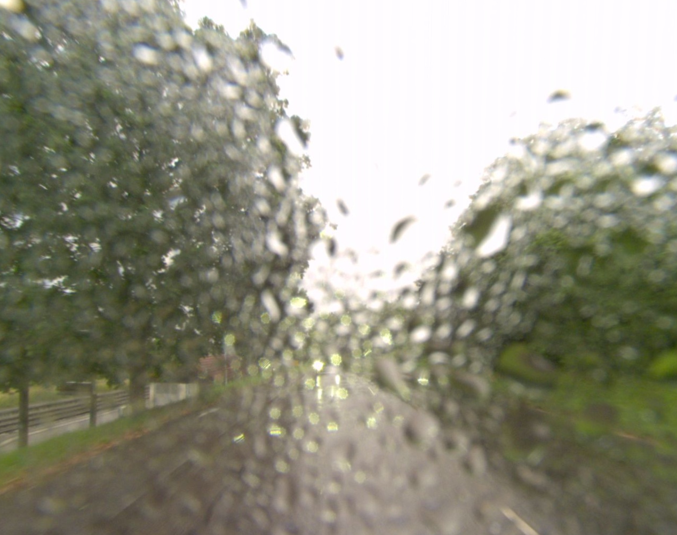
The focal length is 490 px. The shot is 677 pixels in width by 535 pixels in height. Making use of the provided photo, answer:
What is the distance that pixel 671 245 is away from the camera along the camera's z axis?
10494mm

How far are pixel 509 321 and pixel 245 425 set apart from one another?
11.0 meters

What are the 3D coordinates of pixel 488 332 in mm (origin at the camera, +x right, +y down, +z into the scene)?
(6046, 2645, 19285)

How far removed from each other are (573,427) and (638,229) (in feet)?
21.8

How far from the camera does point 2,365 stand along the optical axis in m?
11.2

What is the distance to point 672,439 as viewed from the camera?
733cm

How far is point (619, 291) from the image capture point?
10607 mm

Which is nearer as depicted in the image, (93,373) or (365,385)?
(93,373)

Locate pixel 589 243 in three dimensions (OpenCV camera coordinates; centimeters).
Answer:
(659, -56, 1300)

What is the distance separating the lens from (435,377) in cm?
2416

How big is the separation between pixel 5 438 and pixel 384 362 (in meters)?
32.1

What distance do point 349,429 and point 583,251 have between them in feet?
21.9

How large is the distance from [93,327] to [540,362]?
1263 cm

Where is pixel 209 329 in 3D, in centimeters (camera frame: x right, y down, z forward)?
(-429, 212, 1623)

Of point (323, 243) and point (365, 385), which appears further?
point (365, 385)

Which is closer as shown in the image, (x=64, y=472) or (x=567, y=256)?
(x=64, y=472)

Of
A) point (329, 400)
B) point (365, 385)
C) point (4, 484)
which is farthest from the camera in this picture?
point (365, 385)

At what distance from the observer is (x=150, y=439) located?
8.23 m

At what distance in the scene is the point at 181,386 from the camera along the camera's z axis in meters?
35.5

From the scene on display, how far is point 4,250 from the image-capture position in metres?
13.1

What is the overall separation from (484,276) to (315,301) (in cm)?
3780

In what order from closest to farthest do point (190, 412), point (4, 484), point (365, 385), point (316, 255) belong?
point (4, 484)
point (190, 412)
point (316, 255)
point (365, 385)

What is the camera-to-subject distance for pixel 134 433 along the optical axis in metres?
8.18
